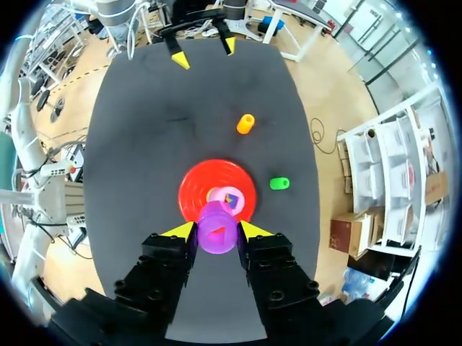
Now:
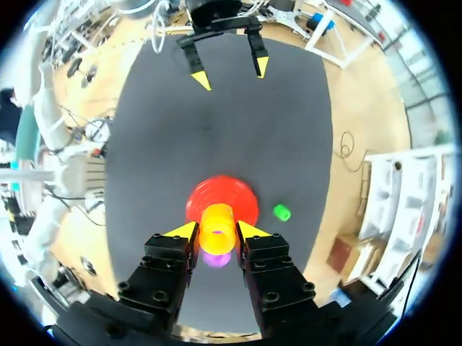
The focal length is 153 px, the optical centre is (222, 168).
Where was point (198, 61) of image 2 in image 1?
[176, 45]
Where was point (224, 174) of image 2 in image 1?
[212, 158]
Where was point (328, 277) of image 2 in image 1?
[336, 259]
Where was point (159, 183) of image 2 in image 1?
[145, 184]
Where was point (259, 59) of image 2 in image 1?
[227, 39]
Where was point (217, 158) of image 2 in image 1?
[202, 145]
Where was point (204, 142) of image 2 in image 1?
[186, 132]
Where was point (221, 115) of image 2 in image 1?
[198, 105]
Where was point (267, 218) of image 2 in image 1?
[266, 195]
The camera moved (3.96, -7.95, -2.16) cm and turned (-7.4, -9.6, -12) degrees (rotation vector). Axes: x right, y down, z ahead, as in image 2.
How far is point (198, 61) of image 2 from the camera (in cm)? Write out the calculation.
Match in image 1: (176, 45)
Lens distortion: too large to triangulate
Estimated depth ≈ 19.3 cm
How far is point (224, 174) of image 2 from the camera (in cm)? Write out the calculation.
Match in image 1: (212, 158)
Lens distortion: small
Corrected for the turn = (212, 158) rotated by (7.4, 9.6, 12) degrees = (242, 139)
Parallax in y = 139 - 174 = -35 px
Pixels from centre = 139 - 168 = -29 px
Depth = (focal length · move down - pixels from centre · move ahead) / parallax = (153 · (-7.95) - (-29) · (-2.16)) / (-35) = (-1216.35 - 62.64) / (-35) = -1278.99 / (-35) = 36.5 cm
